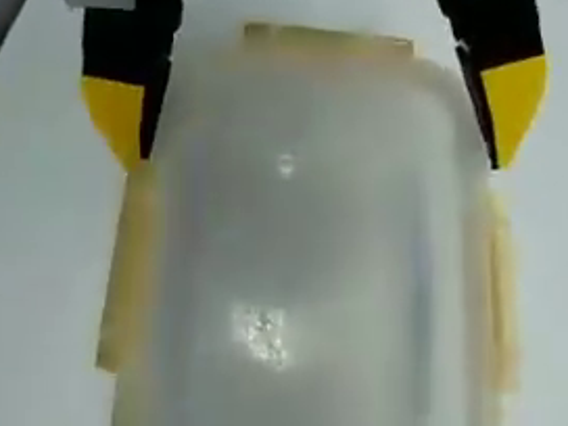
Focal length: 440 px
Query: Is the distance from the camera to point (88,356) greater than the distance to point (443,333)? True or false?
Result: true
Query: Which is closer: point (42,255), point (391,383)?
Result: point (391,383)
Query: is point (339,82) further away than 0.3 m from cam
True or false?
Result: false
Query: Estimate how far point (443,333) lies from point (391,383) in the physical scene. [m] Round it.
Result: about 0.03 m
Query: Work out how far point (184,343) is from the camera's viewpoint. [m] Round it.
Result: about 0.14 m
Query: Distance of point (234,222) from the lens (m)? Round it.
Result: about 0.16 m
